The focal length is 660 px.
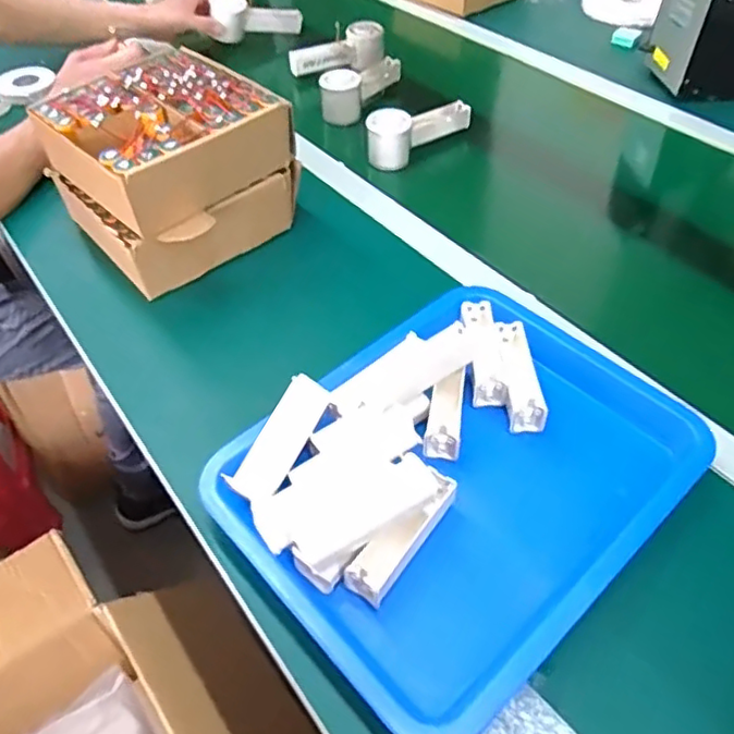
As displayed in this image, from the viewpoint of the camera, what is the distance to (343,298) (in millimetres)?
691

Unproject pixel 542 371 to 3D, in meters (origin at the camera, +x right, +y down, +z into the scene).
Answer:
(0.154, 0.004, 0.577)

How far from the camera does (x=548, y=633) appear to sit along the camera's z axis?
0.42 meters

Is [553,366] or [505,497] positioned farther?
[553,366]

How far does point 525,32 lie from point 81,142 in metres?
0.93

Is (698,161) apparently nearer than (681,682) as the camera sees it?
No

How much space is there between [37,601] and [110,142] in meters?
0.54

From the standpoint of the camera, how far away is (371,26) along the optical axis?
1034 mm

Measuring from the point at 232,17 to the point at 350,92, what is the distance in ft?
0.99

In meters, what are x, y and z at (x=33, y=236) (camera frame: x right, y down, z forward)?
(-0.393, -0.153, 0.763)

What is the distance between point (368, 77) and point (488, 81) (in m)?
0.33

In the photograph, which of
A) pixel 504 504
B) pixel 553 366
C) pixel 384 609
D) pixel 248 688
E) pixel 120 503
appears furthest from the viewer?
pixel 120 503

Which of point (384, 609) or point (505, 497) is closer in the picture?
point (384, 609)

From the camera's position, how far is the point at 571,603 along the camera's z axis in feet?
1.42

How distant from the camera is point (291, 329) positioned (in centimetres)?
68.3

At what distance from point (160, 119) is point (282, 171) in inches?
5.46

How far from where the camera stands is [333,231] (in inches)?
28.03

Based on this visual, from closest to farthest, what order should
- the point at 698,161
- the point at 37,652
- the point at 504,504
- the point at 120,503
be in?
the point at 504,504 < the point at 37,652 < the point at 698,161 < the point at 120,503

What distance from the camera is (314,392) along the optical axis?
53.4 centimetres

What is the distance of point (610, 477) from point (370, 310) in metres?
0.29

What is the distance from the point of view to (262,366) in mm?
667

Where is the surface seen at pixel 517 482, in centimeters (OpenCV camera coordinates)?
(12.1, 9.2, 53.4)

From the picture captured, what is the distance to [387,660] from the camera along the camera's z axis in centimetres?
44.0
